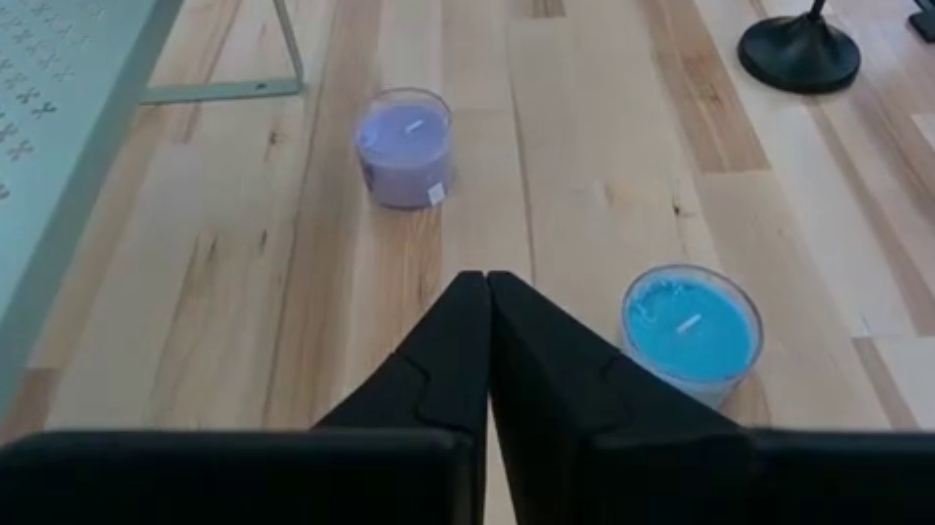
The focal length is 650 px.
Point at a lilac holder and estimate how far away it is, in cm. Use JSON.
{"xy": [400, 146], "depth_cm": 34.4}
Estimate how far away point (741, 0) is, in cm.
46.4
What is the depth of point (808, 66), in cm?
39.4
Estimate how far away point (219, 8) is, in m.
0.52
